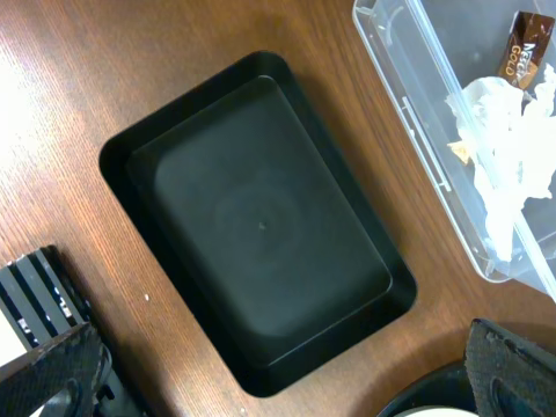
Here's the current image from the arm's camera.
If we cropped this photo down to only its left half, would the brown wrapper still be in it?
no

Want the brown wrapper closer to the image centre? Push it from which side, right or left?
right

